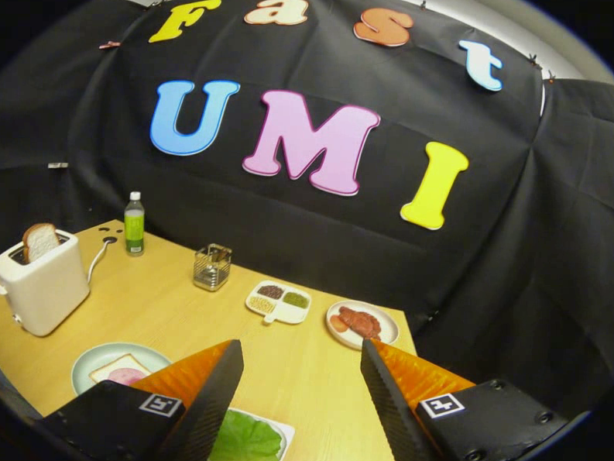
(1) Tell me the distance from the camera to the white tray located at [285, 428].
Solution: about 10.5 inches
(2) Depth comparison between the green-labelled bottle located at [134, 223] and the wooden table located at [171, 309]: which is farther?
Solution: the green-labelled bottle
(3) Of point [216, 305] and point [392, 126], which lies nearer to the camera?
Solution: point [216, 305]
(4) So how far away from us is point [367, 216] in this picture?
Solution: about 28.8 inches
